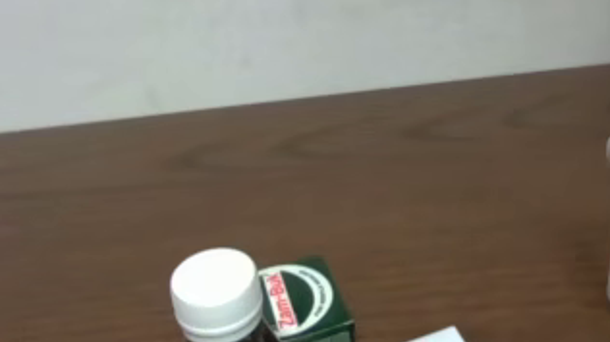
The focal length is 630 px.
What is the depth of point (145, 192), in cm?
47.4
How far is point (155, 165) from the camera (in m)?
0.51
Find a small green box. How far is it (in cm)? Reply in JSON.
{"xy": [309, 321], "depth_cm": 31.3}
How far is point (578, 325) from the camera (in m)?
0.34
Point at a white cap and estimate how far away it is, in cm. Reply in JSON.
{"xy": [217, 285], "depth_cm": 20.7}
